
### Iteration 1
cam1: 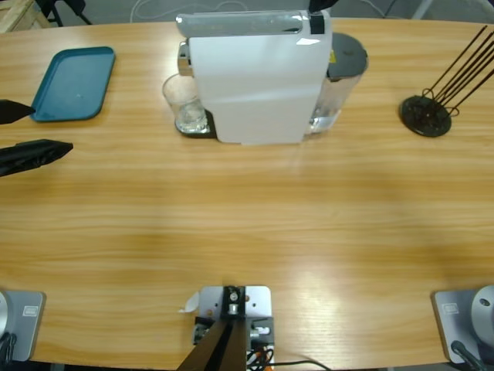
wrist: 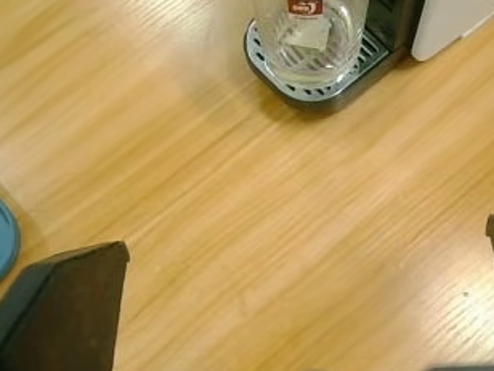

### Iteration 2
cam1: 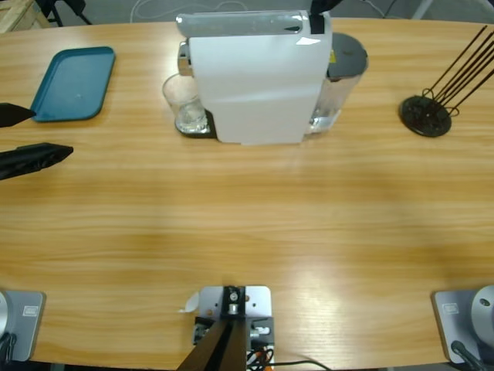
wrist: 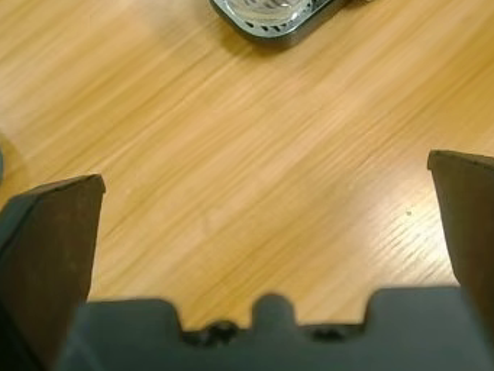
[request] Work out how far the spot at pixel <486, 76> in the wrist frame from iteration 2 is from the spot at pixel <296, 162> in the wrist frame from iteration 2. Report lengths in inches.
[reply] Between the spot at pixel <486, 76> in the wrist frame from iteration 2 and the spot at pixel <296, 162> in the wrist frame from iteration 2, the distance is 6.3 inches.
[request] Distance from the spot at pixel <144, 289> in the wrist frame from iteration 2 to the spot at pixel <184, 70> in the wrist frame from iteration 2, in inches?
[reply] The 3D distance between the spot at pixel <184, 70> in the wrist frame from iteration 2 and the spot at pixel <144, 289> in the wrist frame from iteration 2 comes to 6.5 inches.
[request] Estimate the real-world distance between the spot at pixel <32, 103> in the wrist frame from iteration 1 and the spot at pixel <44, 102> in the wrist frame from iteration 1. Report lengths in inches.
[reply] The distance separating the spot at pixel <32, 103> in the wrist frame from iteration 1 and the spot at pixel <44, 102> in the wrist frame from iteration 1 is roughly 0.3 inches.
